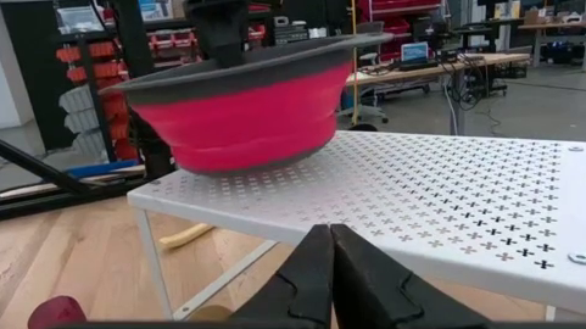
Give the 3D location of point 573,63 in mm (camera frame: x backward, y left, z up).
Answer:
(-5493, -3910, 1401)

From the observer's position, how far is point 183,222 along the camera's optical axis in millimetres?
579

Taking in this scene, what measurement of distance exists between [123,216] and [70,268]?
0.483 ft

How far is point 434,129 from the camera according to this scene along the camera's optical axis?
3.66 m

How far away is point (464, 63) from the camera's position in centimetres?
264.2

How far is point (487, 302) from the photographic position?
361 mm

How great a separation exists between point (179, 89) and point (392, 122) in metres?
3.98

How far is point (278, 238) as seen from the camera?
248mm

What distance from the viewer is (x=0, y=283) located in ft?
1.54

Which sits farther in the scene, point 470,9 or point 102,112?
point 470,9

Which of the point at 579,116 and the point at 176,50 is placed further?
the point at 579,116

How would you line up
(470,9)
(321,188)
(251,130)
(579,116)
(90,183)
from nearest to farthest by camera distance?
(251,130) → (321,188) → (90,183) → (579,116) → (470,9)

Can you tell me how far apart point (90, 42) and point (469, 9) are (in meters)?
4.55

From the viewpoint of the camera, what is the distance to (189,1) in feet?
1.27

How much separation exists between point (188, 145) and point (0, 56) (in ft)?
18.23

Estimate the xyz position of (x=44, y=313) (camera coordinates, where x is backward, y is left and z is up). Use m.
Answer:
(-0.341, 0.221, -0.133)

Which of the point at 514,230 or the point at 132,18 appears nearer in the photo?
the point at 514,230

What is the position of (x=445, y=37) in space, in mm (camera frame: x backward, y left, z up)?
(-3170, -1221, 1021)

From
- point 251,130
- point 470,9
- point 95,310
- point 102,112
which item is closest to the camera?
point 251,130

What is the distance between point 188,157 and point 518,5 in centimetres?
575.8

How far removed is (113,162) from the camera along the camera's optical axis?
2390 millimetres

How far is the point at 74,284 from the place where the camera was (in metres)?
0.45

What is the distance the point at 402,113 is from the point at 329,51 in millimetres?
4290
